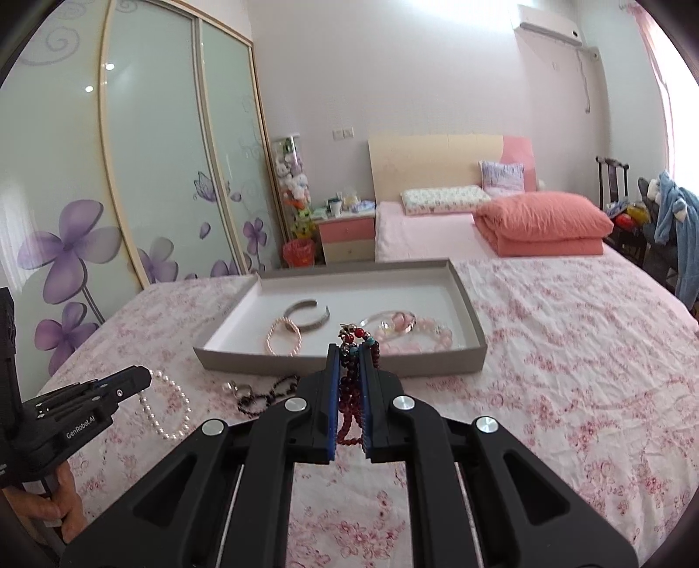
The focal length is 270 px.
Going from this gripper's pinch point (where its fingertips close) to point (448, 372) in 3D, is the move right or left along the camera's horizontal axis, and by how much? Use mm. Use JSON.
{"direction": "right", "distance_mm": 96}

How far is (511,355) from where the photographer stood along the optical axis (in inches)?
9.67

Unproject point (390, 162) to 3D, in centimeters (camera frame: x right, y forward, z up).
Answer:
(33.7, 205.5, 99.8)

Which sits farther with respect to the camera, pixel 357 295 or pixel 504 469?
pixel 357 295

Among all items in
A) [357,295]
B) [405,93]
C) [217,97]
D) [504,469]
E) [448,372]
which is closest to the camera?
[504,469]

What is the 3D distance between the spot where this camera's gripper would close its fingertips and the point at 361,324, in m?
0.209

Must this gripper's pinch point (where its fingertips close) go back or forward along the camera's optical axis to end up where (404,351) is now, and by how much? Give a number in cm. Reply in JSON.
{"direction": "forward", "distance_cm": 14.3}

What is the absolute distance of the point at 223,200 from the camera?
5.038ft

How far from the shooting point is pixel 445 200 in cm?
175.9

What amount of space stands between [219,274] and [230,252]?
0.623ft

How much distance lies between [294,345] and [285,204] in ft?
6.792

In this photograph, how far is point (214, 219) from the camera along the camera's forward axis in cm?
148.1

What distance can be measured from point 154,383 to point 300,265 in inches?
74.01

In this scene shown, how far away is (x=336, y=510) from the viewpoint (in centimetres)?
14.2

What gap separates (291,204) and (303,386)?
2.267 m

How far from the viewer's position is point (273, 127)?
81.35 inches

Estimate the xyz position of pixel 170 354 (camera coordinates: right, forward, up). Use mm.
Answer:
(-269, 331, -106)

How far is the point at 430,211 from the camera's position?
1772 mm

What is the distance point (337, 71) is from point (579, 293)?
7.857ft

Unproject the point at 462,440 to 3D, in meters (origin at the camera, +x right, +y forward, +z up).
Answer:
(0.034, 0.066, -0.047)

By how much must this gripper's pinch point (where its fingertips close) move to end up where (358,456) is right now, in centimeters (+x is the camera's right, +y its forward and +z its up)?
(0.6, 5.5, -10.2)

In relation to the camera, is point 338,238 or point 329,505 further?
point 338,238

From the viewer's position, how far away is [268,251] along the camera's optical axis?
2.149 metres

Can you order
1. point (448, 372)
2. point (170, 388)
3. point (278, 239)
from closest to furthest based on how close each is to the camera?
point (448, 372), point (170, 388), point (278, 239)

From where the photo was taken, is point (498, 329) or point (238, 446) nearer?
point (238, 446)

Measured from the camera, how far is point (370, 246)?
83.28 inches

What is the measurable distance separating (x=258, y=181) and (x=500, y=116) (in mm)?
2183
